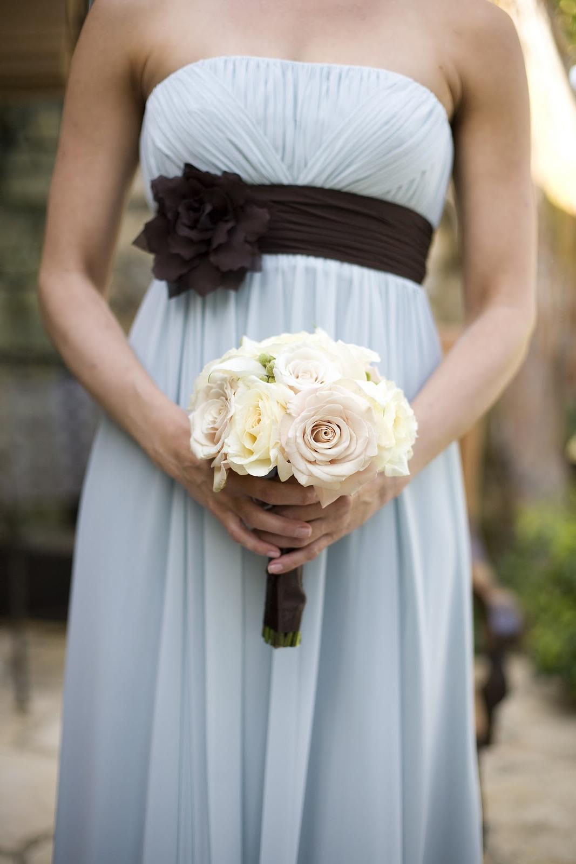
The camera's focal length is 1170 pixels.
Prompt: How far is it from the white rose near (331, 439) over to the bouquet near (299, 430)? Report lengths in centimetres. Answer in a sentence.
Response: It's about 2.6 centimeters.

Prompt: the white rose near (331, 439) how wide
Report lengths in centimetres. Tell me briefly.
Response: Approximately 9.0 centimeters.

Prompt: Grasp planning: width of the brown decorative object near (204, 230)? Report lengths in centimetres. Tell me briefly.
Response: Maybe 12.6 centimeters.

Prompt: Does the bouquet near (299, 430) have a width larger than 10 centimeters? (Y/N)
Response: Y

